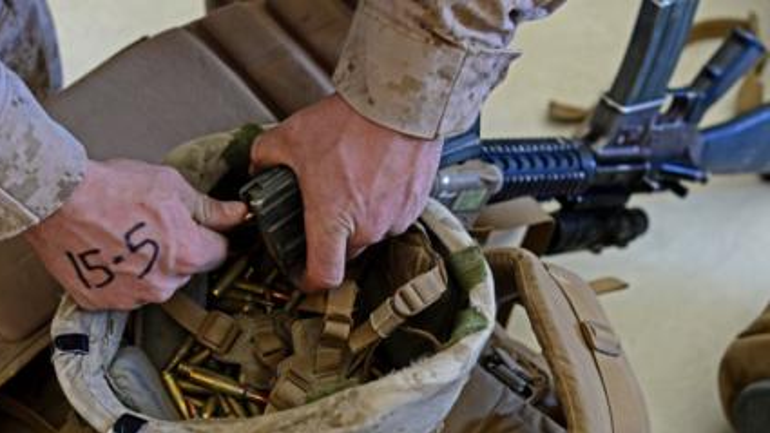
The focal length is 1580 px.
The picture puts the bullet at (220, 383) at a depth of 90.9 cm.
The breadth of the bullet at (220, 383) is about 1.0 cm.
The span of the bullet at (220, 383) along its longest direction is 5.5 cm.
